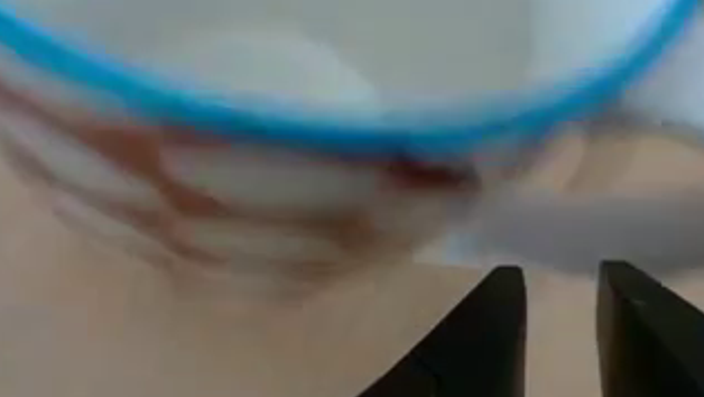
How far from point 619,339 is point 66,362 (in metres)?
0.106

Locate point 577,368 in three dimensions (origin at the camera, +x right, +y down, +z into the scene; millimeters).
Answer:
(67, 51, 211)

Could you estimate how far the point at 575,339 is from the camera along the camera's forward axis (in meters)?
0.214

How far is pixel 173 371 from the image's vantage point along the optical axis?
149mm

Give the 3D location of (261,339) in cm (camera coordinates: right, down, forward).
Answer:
(-1.7, 2.9, 15.4)

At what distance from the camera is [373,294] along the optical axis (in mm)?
161

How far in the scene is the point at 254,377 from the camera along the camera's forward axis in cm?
15.1

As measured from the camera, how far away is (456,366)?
7.2 cm

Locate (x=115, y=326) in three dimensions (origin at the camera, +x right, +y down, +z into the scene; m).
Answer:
(-0.044, 0.024, 0.151)

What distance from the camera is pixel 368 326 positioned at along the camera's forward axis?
159mm

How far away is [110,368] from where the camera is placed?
14.8cm

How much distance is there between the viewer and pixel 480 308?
8.7cm

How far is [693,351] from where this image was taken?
7.0 cm
